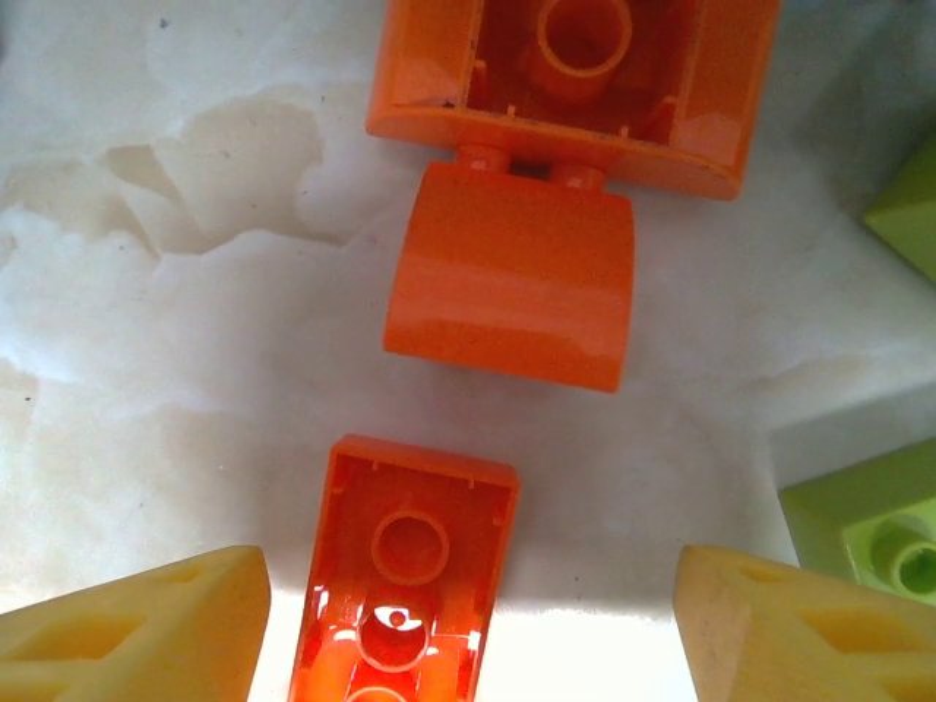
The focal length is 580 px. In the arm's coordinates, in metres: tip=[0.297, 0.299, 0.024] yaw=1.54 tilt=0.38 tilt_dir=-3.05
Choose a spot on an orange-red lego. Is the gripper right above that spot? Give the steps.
Orange-red lego: at (414, 519)
Spot straight below the gripper: (473, 561)
Error right in the picture ≈ -0.010 m
Error up in the picture ≈ 0.008 m
Picture right, in the arm's axes = (cos(yaw), sin(yaw)) = (cos(1.54), sin(1.54)) = (0.031, 1.000)
Picture up, in the arm's axes = (-sin(yaw), cos(yaw)) = (-1.000, 0.031)
Move = error right * picture right + error up * picture up = -0.010 * (0.031, 1.000) + 0.008 * (-1.000, 0.031) = (-0.008, -0.010) m
Target = tip + move = (0.297, 0.299) + (-0.008, -0.010) = (0.289, 0.289) m
Distance to move = sqrt((-0.008)^2 + (-0.010)^2) = 0.013 m
Lined up (within 0.02 m)? 0.013 < 0.02, so yes
